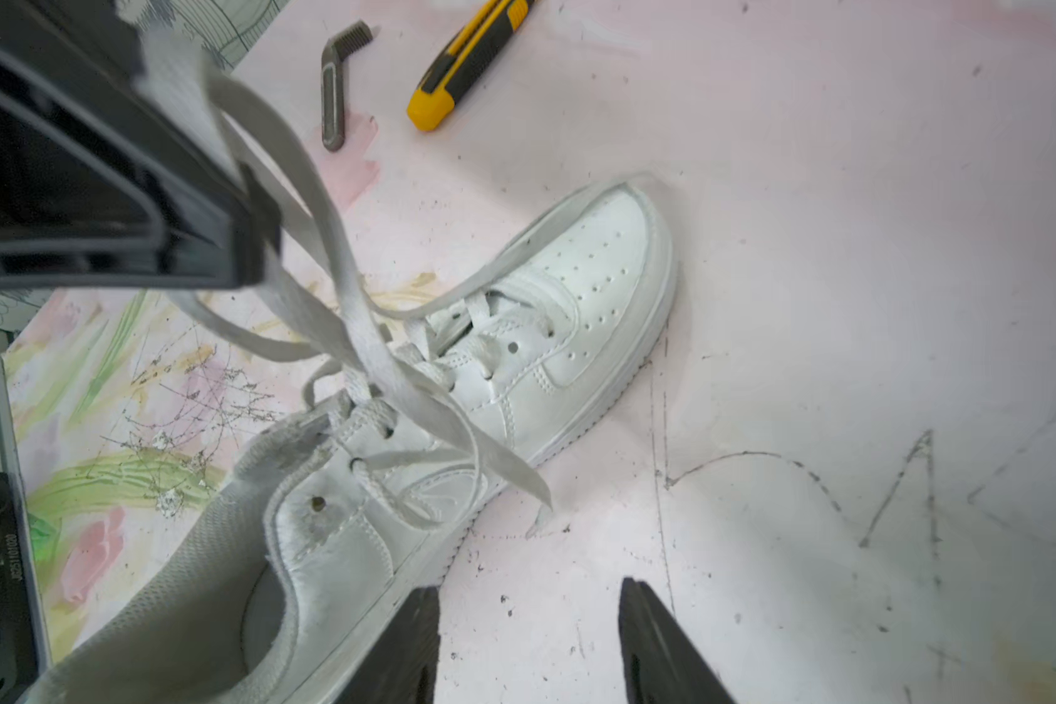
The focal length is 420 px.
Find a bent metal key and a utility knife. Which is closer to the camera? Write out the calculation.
Bent metal key: pixel (336, 84), depth ≈ 36.7 cm
Utility knife: pixel (464, 64), depth ≈ 30.3 cm
Comparison: 30.3 < 36.7
Closer: utility knife
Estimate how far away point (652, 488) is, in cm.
19.2
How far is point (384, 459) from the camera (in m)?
0.137
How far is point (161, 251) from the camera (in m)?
0.074
